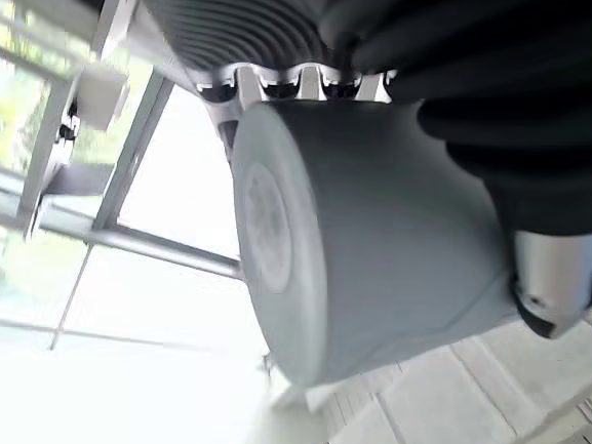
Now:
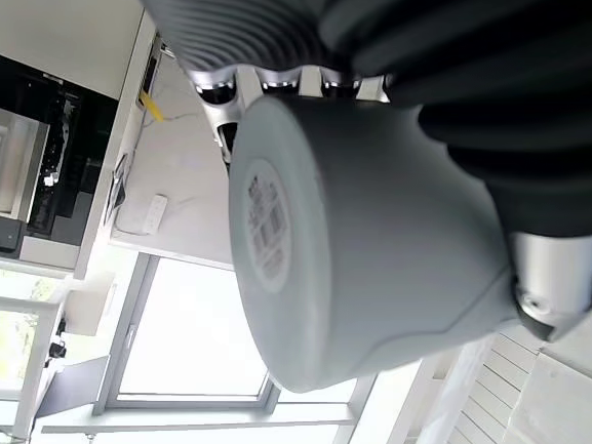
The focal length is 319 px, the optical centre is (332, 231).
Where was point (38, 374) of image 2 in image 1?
[46, 150]
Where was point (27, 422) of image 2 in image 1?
[32, 196]
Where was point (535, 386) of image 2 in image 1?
hidden
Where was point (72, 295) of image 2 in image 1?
[84, 82]
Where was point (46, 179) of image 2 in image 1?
out of view
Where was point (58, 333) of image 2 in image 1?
[68, 118]
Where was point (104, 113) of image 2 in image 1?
out of view
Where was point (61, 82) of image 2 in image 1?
out of view
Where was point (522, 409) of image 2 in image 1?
hidden
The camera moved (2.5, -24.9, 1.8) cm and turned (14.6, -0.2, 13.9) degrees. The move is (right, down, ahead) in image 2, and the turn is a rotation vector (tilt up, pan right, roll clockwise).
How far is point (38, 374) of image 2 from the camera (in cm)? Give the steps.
In image 1: (46, 150)
Lens distortion: small
Without the rotation = (46, 150) rotated by (-14.6, 0.2, -13.9) degrees = (48, 302)
Disparity in y = 302 − 374 = -72 px
Pixels from centre = 302 − 231 = 71 px
Depth = (focal length × move down − pixels from centre × move ahead) ÷ disparity = (319 × (-24.9) − 71 × 1.8) ÷ (-72) = (-7943.1 − 127.8) ÷ (-72) = -8070.9 ÷ (-72) = 112.1 cm
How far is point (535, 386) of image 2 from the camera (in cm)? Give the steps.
In image 1: hidden, so can't triangulate
Depth ≈ 164.0 cm
